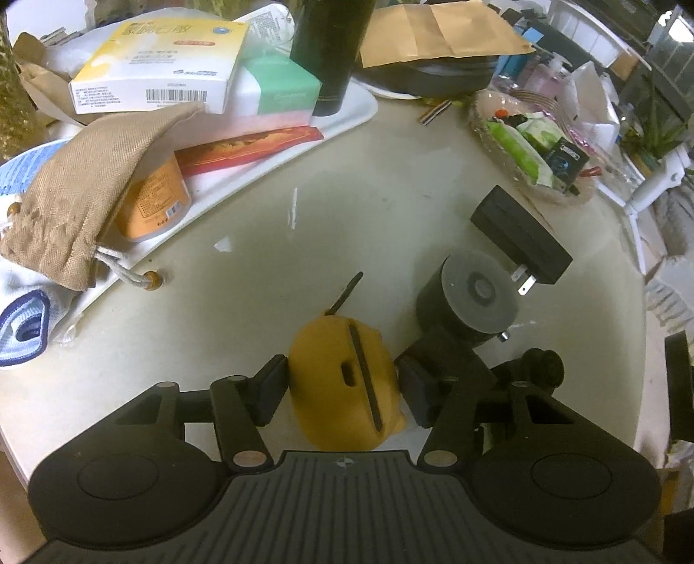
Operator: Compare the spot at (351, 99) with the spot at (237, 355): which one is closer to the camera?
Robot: the spot at (237, 355)
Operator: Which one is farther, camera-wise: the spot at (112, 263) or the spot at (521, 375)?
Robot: the spot at (521, 375)
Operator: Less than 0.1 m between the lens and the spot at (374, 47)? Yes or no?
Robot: no
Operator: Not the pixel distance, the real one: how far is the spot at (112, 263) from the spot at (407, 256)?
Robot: 0.196 m
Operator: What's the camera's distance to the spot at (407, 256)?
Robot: 0.238 m
